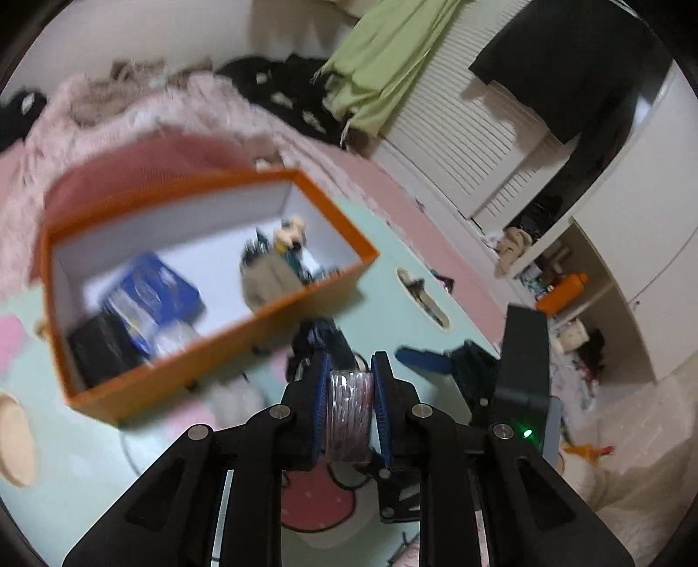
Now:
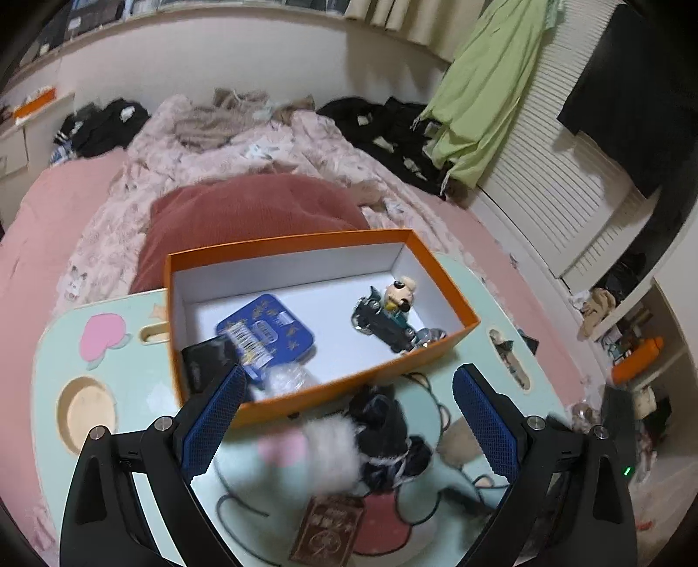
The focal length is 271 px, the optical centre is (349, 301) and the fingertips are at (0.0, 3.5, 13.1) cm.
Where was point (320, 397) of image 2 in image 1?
[211, 356]
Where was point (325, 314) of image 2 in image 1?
[210, 266]
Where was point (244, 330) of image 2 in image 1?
[125, 297]
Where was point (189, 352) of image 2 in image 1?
[74, 336]
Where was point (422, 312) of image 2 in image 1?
[315, 252]
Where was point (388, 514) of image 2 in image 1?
[325, 480]
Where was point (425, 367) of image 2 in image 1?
[329, 309]
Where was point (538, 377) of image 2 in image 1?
[455, 313]
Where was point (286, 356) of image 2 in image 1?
[172, 317]
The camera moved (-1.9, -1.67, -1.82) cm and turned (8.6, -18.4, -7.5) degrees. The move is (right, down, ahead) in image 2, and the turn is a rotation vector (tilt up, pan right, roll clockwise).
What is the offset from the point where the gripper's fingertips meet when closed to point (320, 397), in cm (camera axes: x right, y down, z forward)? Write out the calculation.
Same point in image 1: (211, 356)
Lens distortion: too large to triangulate
Depth ≈ 17.9 cm
Right of the camera ≈ -2.0 cm
Down from the camera ≈ 6.7 cm
From the fingertips = (right, down, depth) − fingertips = (-2.0, 6.7, 17.9) − (0.0, 3.5, 13.1) = (-2.0, 3.2, 4.8) cm
Is that point where the fingertips would close? no
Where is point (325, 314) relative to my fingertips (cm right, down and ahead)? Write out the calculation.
Same point in image 1: (210, 266)
Lens distortion: too large to triangulate
Depth ≈ 25.0 cm
Right of the camera = (x − centre x) × depth / focal length = (325 − 349) × 25.0 / 271 = -2.2 cm
Down from the camera = (y − centre y) × depth / focal length = (314 − 301) × 25.0 / 271 = 1.2 cm
From the fingertips = (right, down, depth) − fingertips = (-2.2, 1.2, 25.0) − (0.0, 3.5, 13.1) = (-2.2, -2.3, 11.9) cm
Is that point where the fingertips would close? no
